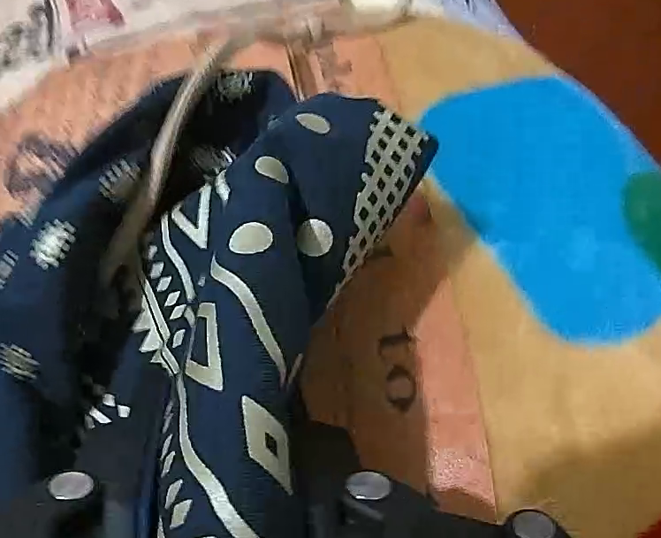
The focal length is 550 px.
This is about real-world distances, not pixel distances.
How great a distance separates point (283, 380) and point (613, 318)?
0.10 metres

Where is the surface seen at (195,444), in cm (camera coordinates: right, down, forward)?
(-2.0, 2.7, 7.8)

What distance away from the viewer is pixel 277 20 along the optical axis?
23.9cm

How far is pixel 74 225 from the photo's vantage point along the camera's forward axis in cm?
12.4

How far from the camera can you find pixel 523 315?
141mm

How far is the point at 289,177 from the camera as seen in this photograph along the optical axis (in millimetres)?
111

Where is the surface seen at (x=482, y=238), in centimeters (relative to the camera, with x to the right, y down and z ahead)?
(4.5, -0.9, 15.7)

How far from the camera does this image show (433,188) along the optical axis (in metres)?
0.17

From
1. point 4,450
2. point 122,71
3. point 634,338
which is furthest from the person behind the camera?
point 122,71

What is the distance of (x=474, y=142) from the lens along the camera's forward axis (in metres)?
0.18

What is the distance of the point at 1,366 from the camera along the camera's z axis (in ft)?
0.38

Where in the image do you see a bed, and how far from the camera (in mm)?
(563, 388), 126 mm

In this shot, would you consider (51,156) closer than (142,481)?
No

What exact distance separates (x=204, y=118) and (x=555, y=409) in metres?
0.12

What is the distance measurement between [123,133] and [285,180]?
56 millimetres

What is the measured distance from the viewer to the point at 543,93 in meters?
0.19

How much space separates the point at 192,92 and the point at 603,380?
0.429 ft
